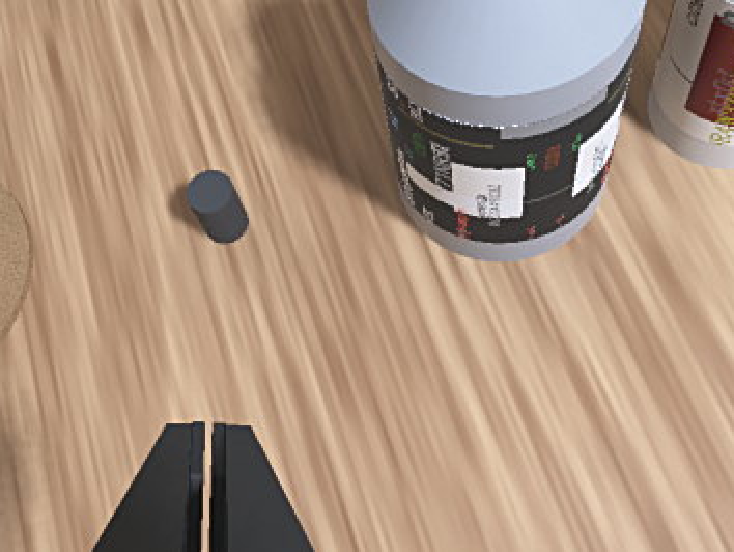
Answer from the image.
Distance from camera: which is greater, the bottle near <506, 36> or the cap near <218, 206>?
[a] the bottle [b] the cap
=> b
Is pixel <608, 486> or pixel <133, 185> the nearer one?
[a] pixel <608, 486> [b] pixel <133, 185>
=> a
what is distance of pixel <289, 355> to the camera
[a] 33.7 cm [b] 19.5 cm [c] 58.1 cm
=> a
